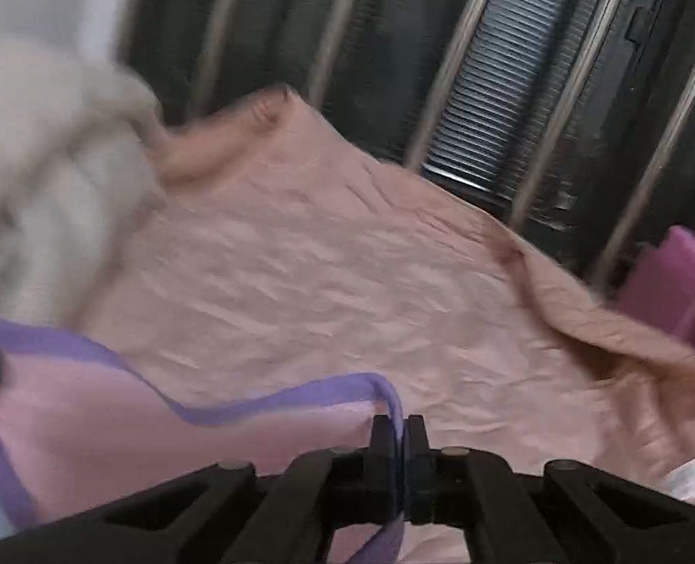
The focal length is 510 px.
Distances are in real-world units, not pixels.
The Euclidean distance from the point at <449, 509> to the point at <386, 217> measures 0.452m.
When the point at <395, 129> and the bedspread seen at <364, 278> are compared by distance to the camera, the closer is the bedspread seen at <364, 278>.
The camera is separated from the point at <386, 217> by 0.526m.
